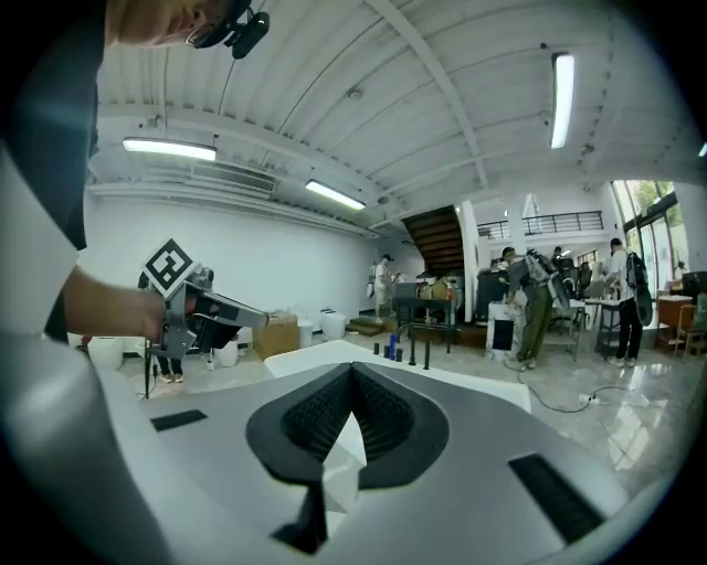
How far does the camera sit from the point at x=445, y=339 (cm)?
269.9 centimetres.

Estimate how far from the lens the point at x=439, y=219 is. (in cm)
353.7 centimetres.

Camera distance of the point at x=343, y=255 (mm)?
4323 millimetres.

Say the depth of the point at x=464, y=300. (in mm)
2982 millimetres.

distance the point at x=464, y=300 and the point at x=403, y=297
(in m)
1.258 metres.

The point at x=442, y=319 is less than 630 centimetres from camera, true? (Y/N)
Y.

